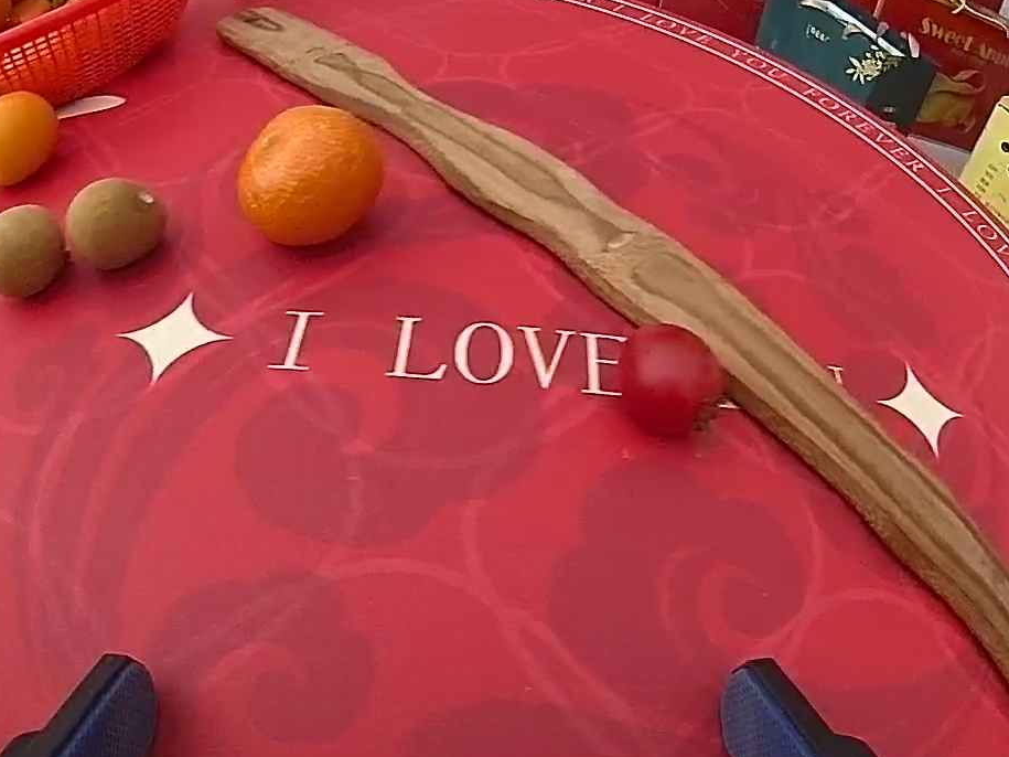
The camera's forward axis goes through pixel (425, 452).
Determine the 3D coordinates of the long wooden back scratcher in the camera frame, defined as x forward, y right, z up, and express them in cm.
[11.6, 10.4, -1.4]
